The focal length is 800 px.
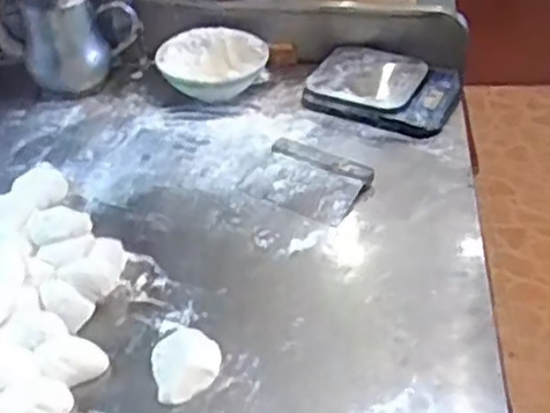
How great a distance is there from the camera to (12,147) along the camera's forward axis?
110.4 cm

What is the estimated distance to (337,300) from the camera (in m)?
0.849

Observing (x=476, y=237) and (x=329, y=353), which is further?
(x=476, y=237)

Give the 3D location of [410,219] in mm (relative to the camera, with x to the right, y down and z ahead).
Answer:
(163, 15, 949)

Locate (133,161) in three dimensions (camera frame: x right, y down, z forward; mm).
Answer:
(-182, -59, 1056)

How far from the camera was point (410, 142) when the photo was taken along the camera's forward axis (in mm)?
1061

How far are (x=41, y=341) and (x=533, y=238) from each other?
161.0 centimetres

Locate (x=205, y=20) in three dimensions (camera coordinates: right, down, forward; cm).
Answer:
(-10.6, -28.6, 123.8)

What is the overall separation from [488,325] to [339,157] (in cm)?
32.2

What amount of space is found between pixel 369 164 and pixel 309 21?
29.9 cm

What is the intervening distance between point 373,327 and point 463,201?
9.61 inches

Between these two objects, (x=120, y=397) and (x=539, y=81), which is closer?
(x=120, y=397)

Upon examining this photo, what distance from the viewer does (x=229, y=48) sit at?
3.901 feet

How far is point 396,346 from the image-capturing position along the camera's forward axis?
2.615ft

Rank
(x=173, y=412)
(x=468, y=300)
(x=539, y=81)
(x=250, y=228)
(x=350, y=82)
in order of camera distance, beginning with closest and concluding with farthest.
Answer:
(x=173, y=412)
(x=468, y=300)
(x=250, y=228)
(x=350, y=82)
(x=539, y=81)

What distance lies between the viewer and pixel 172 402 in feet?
2.488

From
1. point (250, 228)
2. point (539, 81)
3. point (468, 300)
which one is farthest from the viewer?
point (539, 81)

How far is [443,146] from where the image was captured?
106.6cm

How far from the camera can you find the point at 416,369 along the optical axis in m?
0.777

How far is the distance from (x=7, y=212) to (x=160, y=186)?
0.580 feet

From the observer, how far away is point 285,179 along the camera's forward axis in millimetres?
1013

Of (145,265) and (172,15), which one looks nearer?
(145,265)

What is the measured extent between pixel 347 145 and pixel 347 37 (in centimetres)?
25.7
